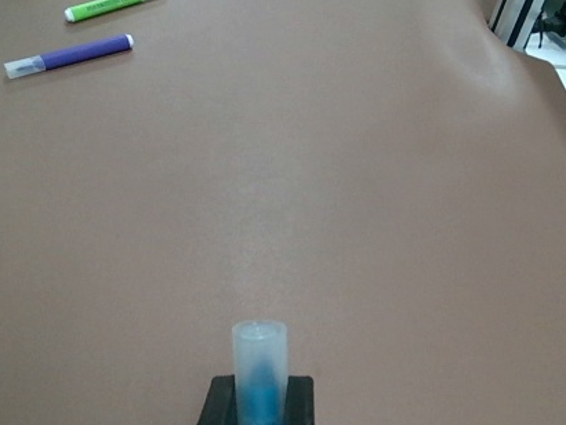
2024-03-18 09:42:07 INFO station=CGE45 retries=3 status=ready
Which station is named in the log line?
The station in the log line is CGE45.
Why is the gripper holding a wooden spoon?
It isn't a wooden spoon; the gripper is holding a marker with a translucent cap.
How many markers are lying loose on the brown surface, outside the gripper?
Two markers are lying loose on the surface.
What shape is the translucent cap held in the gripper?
It is a cylinder with a flat, round top.
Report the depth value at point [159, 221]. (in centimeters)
It's about 41.9 cm away.
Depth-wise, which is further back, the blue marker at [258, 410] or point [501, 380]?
Point [501, 380] is the farther one.
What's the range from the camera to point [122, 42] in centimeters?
Somewhere near 57.6 cm.
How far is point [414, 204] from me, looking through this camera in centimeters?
I'd say 45.7 cm.
